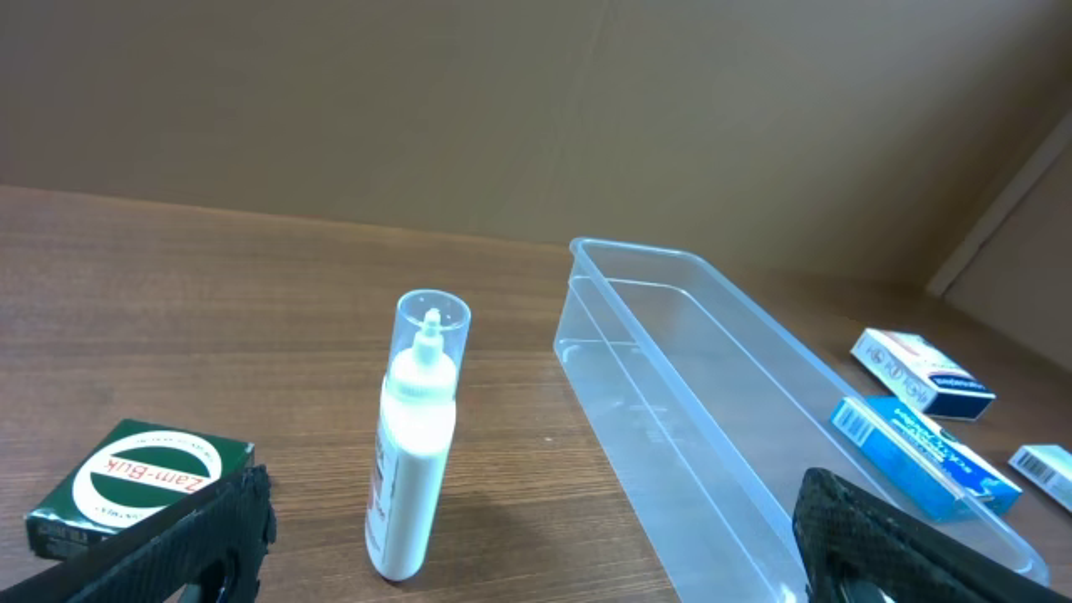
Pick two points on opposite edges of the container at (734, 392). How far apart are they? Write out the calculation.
Actual size ≈ 15.6 cm
Edge pixels: (612, 462), (813, 354)
Size in the image = √((813 - 612)² + (462 - 354)²) = 228 px
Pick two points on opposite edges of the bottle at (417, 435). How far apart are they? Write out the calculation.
Actual size ≈ 3.0 cm
Edge pixels: (377, 430), (452, 441)
Size in the image = √((452 - 377)² + (441 - 430)²) = 76 px
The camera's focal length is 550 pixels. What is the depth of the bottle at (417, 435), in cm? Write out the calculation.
Depth = focal length × actual size / size in the image = 550 × 3.0 / 76 = 21.7 cm
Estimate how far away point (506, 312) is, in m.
0.51
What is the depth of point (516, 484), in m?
0.33
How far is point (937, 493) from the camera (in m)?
0.28
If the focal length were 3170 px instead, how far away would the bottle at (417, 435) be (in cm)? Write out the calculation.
Depth = focal length × actual size / size in the image = 3170 × 3.0 / 76 = 125.1 cm
